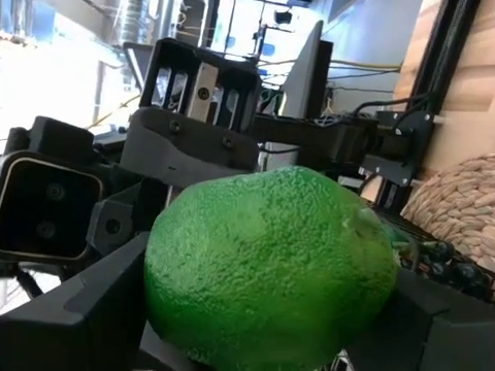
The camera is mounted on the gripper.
Question: Fingertips: closer than 100mm to the green fruit near <269, 264>?
1: Yes
2: No
Answer: 1

